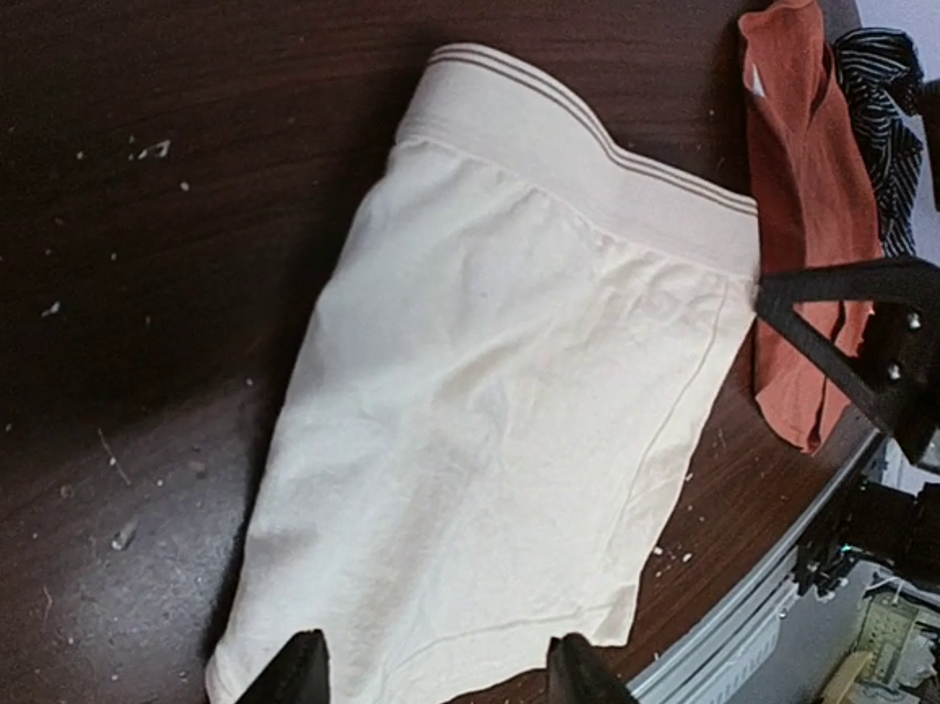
Is the cream fabric @ 534,317 located on the left relative to the gripper in this image? Reply YES or NO.
=> NO
From fingertips to the orange garment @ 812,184, what's the distance?
=> about 34.7 centimetres
What's the approach distance from the fingertips to the cream fabric @ 534,317?
=> about 10.4 centimetres
